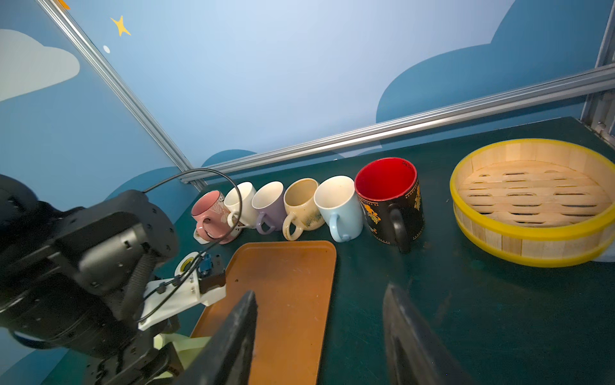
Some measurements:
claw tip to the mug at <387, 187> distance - 366 millimetres
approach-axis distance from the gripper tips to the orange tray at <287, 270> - 255 millimetres
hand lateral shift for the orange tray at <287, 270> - 46 millimetres left
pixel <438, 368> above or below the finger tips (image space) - below
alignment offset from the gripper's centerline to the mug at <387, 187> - 153 millimetres right / 115 millimetres down
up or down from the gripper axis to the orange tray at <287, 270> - down
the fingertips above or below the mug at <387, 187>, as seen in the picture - below
